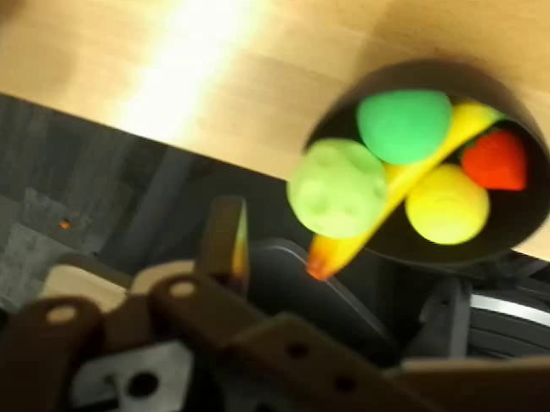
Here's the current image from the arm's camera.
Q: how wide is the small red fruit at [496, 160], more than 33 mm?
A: yes
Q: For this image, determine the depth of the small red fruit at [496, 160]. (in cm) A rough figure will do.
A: Around 43 cm.
